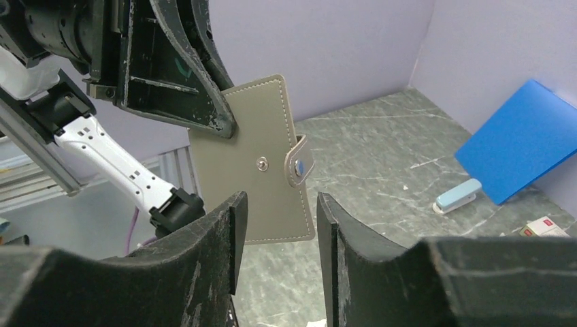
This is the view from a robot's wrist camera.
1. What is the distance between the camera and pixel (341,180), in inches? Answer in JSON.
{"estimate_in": 27.8}
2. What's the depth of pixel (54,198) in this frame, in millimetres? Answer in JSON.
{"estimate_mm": 707}
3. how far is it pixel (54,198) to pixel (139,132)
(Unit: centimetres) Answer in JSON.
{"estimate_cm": 26.0}
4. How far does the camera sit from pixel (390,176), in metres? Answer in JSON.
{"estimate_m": 0.707}
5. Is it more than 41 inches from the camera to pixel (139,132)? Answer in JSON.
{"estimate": false}
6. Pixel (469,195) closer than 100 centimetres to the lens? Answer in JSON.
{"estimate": true}
